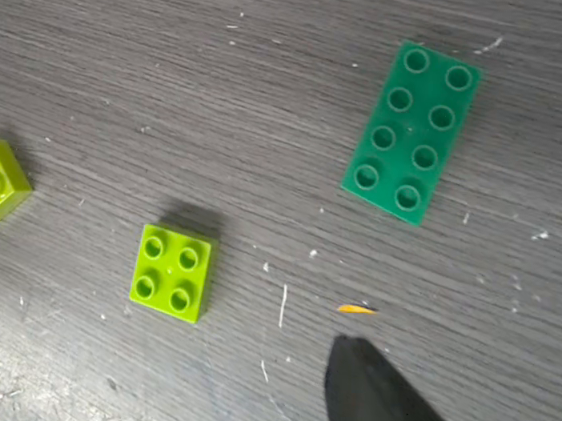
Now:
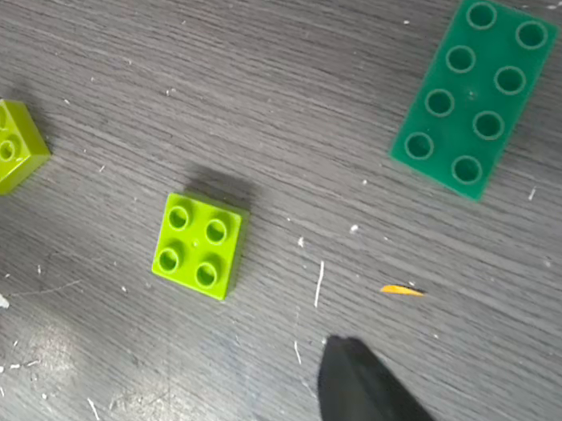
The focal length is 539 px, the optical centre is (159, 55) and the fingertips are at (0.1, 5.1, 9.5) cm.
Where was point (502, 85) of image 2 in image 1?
[435, 122]
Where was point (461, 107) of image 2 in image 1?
[401, 142]
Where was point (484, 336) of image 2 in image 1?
[429, 348]
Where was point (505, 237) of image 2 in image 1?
[444, 257]
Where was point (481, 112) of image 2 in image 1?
[418, 146]
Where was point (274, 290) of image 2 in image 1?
[242, 313]
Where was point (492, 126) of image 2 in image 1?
[428, 158]
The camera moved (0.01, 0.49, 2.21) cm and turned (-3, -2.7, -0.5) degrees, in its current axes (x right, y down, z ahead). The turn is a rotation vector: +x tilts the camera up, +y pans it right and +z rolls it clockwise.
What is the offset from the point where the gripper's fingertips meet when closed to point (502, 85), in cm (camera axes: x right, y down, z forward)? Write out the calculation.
Match in image 1: (435, 122)
Lens distortion: small
Without the rotation = (435, 122) rotated by (3, 2.7, 0.5) degrees = (466, 97)
Disparity in x = 466 - 502 = -36 px
Pixels from centre = 466 - 159 = 307 px
Depth = (focal length * move right - pixels from centre * move ahead) / disparity = (539 * 0.01 - 307 * 2.21) / (-36) = (5.39 - 678.47) / (-36) = -673.08 / (-36) = 18.7 cm
Right of the camera: about 12.0 cm
Down from the camera: about 0.9 cm
Offset = (right, down, depth) - fingertips = (12.0, 0.9, 18.7) - (0.1, 5.1, 9.5) = (11.9, -4.2, 9.2) cm
Is that point where the fingertips would close? no
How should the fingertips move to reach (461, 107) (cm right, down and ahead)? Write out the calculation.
Match in image 1: (401, 142)
Lens distortion: small
Without the rotation = (401, 142) rotated by (3, 2.7, 0.5) degrees = (430, 117)
Disparity in x = 430 - 461 = -31 px
Pixels from centre = 430 - 159 = 271 px
Depth = (focal length * move right - pixels from centre * move ahead) / disparity = (539 * 0.01 - 271 * 2.21) / (-31) = (5.39 - 598.91) / (-31) = -593.52 / (-31) = 19.1 cm
Right of the camera: about 10.7 cm
Down from the camera: about 1.7 cm
Offset = (right, down, depth) - fingertips = (10.7, 1.7, 19.1) - (0.1, 5.1, 9.5) = (10.6, -3.4, 9.6) cm
Is that point where the fingertips would close? no
